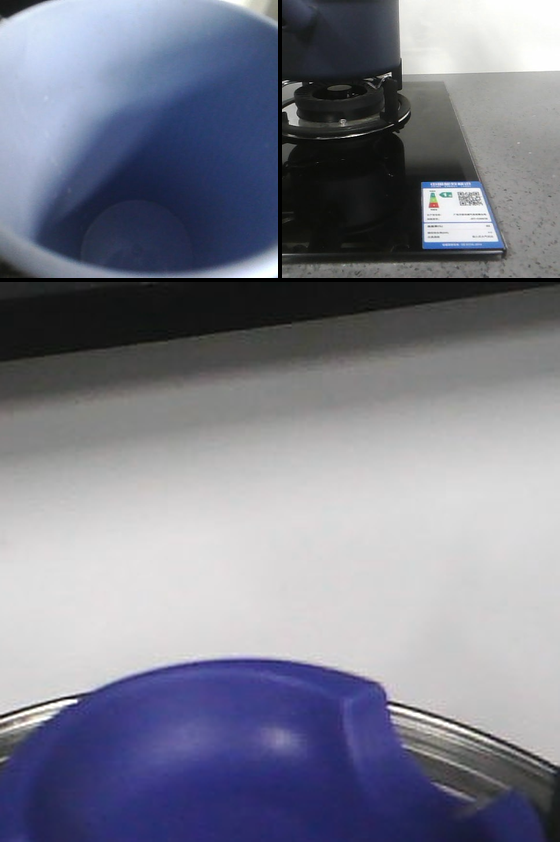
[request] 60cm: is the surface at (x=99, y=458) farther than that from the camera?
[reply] No.
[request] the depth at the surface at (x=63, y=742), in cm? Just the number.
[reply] 10.3
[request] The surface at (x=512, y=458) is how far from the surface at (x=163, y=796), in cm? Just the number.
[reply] 31.6
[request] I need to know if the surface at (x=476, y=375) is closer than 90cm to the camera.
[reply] Yes.
